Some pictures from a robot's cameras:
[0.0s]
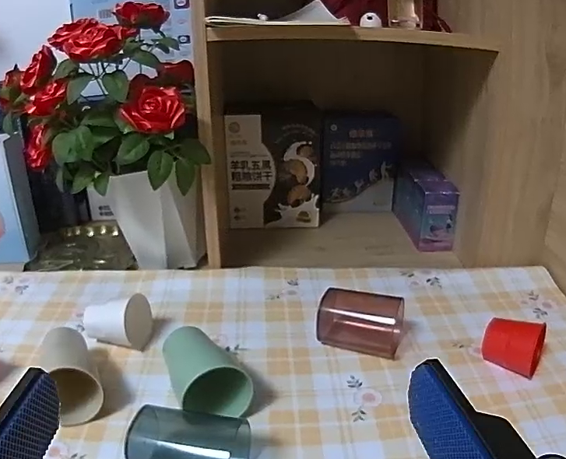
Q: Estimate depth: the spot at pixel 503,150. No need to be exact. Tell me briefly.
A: Close to 661 millimetres.
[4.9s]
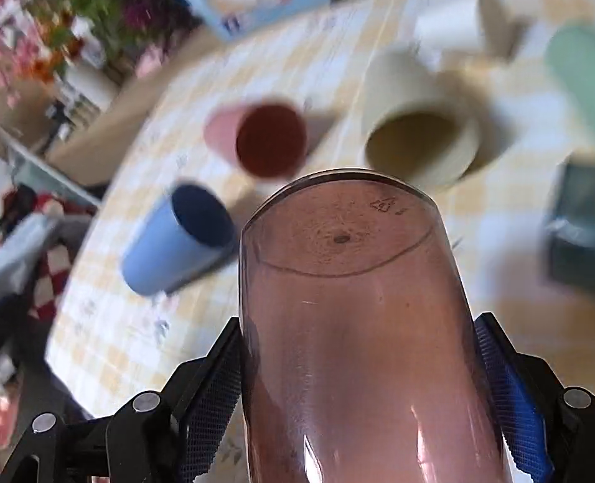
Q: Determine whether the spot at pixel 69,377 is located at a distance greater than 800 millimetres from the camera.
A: no
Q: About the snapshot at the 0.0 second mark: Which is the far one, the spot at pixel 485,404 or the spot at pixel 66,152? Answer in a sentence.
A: That's the spot at pixel 66,152.
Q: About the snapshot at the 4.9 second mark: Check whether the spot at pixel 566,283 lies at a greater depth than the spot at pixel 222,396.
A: yes
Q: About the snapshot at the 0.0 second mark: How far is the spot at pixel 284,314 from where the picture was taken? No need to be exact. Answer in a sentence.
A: Its depth is about 618 millimetres.
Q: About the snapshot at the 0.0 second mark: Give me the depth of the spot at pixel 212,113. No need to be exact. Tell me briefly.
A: Approximately 651 millimetres.
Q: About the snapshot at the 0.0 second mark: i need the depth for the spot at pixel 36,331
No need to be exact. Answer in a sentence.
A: I'd say 563 millimetres.
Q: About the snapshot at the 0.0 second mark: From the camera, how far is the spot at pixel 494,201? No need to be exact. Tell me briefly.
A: 694 millimetres, roughly.
